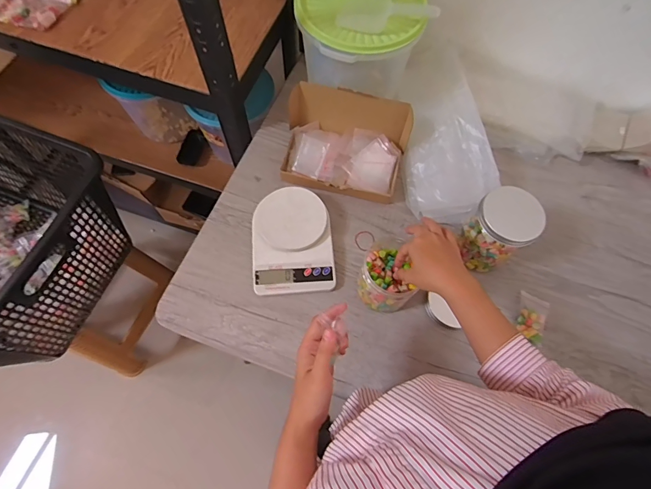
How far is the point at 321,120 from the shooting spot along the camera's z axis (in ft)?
2.33

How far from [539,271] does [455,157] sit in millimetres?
241

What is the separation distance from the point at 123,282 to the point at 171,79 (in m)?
1.02

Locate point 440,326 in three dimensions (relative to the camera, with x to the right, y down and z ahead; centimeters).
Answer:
(18.1, 12.9, 58.9)

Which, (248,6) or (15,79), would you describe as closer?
(248,6)

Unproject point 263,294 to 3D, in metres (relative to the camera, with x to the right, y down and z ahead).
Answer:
(-0.097, 0.079, 0.590)

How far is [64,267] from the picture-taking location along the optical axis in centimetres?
69.0

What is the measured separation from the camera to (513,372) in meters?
0.41

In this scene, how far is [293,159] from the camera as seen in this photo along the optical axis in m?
0.69

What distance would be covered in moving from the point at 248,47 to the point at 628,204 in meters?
0.76

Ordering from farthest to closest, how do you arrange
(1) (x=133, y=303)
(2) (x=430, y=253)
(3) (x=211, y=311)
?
1. (1) (x=133, y=303)
2. (3) (x=211, y=311)
3. (2) (x=430, y=253)

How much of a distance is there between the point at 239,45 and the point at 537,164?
1.977ft

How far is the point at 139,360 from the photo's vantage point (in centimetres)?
129.6

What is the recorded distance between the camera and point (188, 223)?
1322 millimetres

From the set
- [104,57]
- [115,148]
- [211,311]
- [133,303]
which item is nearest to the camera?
[211,311]

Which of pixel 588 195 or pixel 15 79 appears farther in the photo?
pixel 15 79

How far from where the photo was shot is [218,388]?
1780mm

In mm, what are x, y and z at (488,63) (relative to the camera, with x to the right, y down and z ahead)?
(312, -347, 714)

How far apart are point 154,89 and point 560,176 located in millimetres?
775

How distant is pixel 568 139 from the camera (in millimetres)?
694

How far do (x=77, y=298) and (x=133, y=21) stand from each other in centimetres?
56.1

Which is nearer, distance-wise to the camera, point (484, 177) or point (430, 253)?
point (430, 253)

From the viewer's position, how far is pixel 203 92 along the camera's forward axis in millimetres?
652
